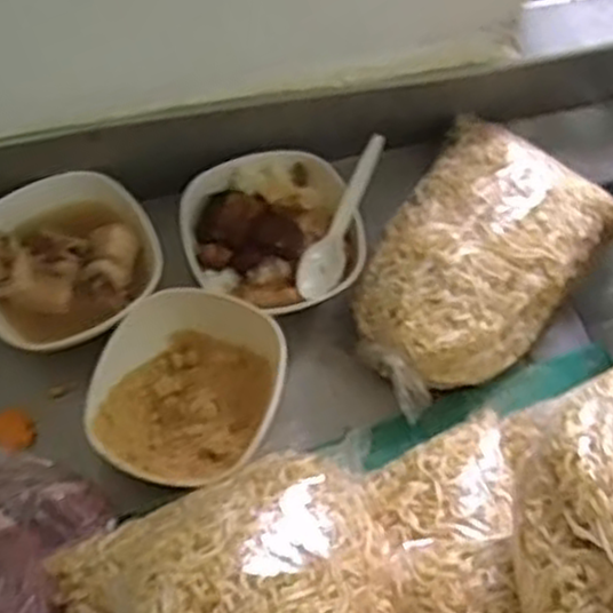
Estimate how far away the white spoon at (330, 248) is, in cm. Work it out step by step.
Edge pixels: (385, 139), (305, 300)
True span across the view: about 14.2 cm
Span in the image = sqrt((385 - 305)^2 + (300 - 139)^2) = 180 px
Focal length: about 860 px
Distance = focal length * true span / span in the image = 860 * 14.2 / 180 = 67.8 cm
